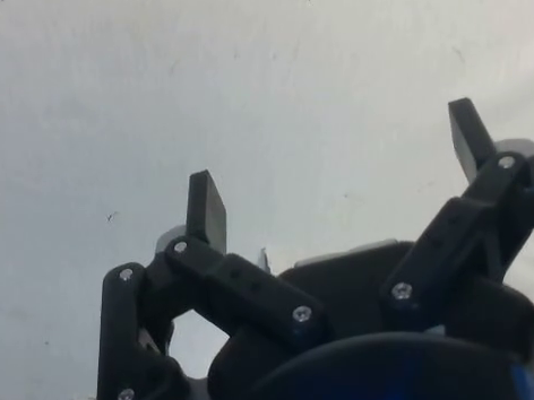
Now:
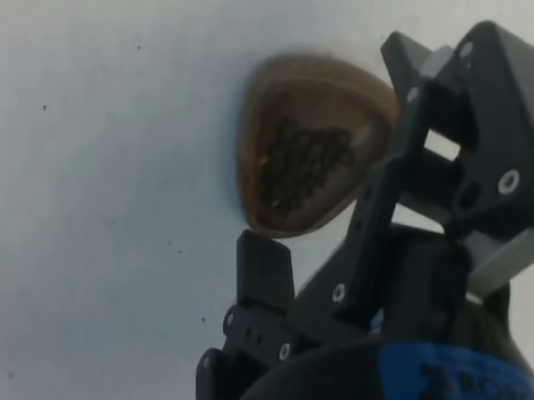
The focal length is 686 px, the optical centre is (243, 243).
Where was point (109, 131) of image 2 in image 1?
out of view
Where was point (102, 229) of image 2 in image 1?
out of view
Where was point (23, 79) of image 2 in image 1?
out of view
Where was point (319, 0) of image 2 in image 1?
out of view
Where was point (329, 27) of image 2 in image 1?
out of view
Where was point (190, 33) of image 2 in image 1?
out of view
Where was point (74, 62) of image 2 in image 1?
out of view
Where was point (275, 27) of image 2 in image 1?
out of view
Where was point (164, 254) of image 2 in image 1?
out of view
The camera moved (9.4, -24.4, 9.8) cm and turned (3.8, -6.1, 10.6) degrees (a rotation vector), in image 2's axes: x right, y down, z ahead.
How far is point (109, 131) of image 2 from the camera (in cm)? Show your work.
Same point in image 1: out of view, so can't triangulate
Depth ≈ 32.6 cm
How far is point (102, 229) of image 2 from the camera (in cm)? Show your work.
Same point in image 1: out of view, so can't triangulate
Depth ≈ 36.2 cm
